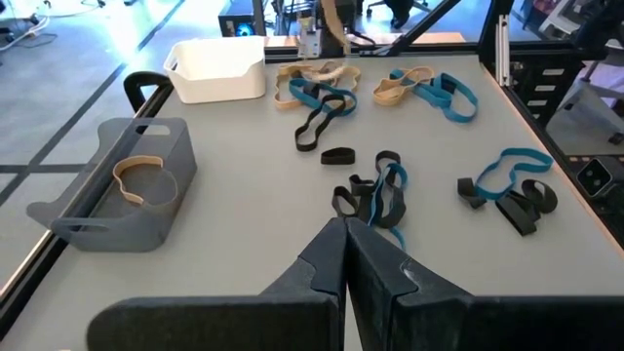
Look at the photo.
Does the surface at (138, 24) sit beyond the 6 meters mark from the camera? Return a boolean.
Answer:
False
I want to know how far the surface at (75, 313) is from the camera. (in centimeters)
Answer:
Depth: 35.1 centimeters.
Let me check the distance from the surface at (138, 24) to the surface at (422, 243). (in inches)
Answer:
Roughly 159.0 inches in a straight line.
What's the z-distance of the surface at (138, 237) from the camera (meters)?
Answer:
Its depth is about 0.383 meters.
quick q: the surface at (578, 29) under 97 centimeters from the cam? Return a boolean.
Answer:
True
